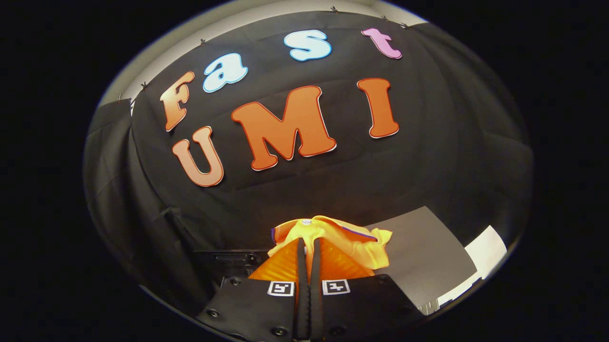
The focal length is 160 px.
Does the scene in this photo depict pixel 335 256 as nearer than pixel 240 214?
Yes

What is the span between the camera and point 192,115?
54.4 cm

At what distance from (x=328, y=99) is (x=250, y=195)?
2.024 feet

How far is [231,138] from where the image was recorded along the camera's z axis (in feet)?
1.974

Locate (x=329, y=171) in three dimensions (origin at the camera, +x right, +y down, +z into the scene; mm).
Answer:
(88, -28, 675)

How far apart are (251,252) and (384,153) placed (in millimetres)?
691

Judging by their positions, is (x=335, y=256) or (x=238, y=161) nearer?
(x=335, y=256)

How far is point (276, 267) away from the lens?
90 mm

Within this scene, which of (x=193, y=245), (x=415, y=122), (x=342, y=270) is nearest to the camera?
(x=342, y=270)

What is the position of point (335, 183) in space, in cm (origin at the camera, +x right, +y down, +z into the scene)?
(11.7, 3.3, 69.9)

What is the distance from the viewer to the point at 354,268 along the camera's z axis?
8.6 cm

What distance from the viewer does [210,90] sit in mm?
503

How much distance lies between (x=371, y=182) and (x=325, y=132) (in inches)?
13.34

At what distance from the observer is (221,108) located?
1.782 ft

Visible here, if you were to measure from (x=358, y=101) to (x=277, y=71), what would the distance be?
1.197 feet

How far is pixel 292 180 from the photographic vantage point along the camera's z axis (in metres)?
0.692

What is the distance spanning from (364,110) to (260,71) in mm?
485

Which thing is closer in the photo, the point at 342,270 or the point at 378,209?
the point at 342,270

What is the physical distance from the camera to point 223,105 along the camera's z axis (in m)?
0.539

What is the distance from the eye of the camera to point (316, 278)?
0.256ft

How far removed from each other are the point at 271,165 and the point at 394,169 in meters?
0.566

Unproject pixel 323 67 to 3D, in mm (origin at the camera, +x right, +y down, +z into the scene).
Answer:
(57, -513, 481)

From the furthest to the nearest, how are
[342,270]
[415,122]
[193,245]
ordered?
[193,245] > [415,122] > [342,270]
